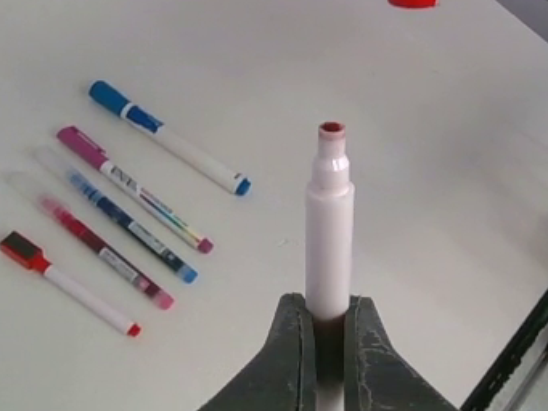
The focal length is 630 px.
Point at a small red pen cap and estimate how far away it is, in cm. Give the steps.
Location: (16, 244)
Edges: (5, 238), (45, 267)
Apparent size = √((45 - 5)² + (267 - 238)²) = 49 px
Actual size ≈ 3.1 cm
Distance = focal length × actual size / apparent size = 630 × 3.1 / 49 = 39.9 cm
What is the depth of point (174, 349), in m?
0.404
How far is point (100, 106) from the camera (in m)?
0.481
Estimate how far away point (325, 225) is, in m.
0.115
